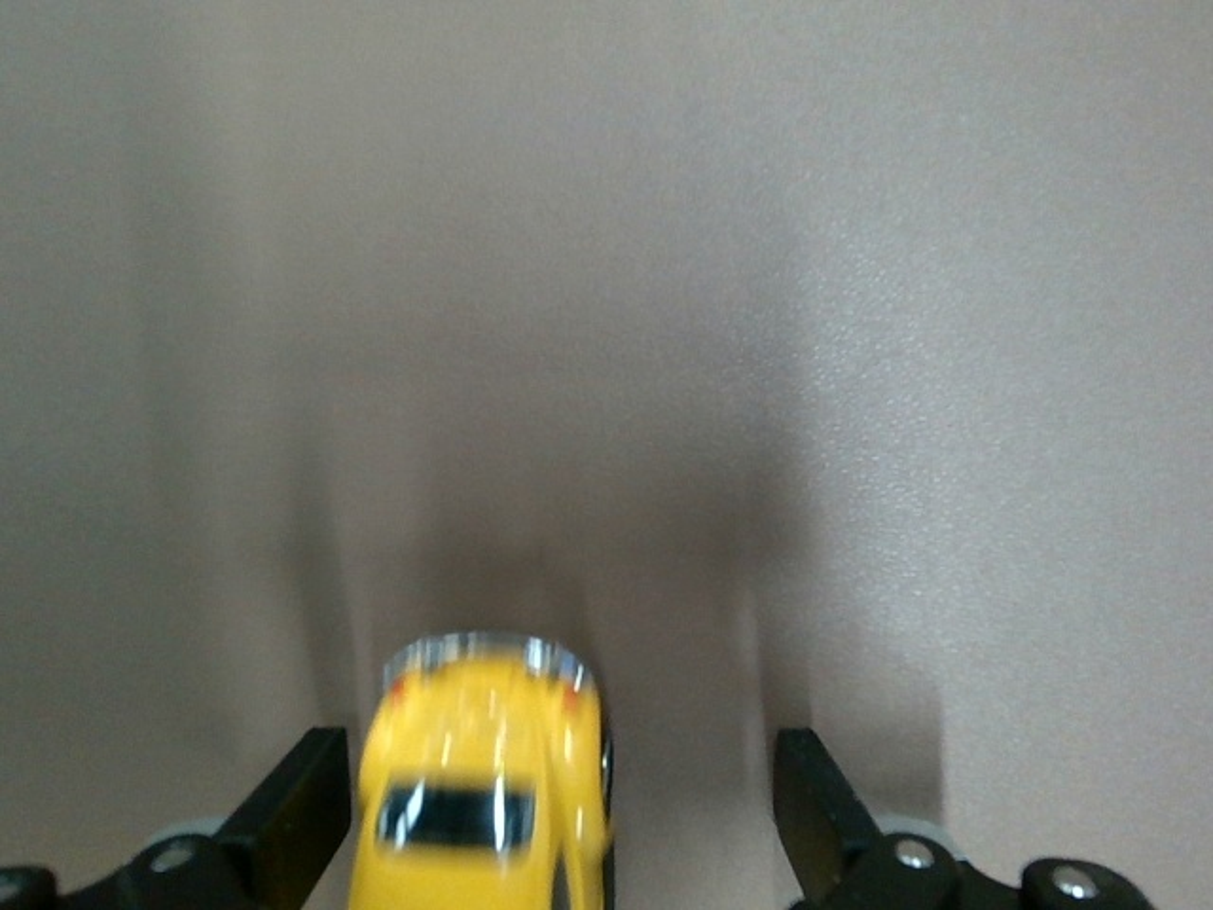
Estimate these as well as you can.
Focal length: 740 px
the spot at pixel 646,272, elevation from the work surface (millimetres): 0
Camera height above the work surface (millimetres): 143
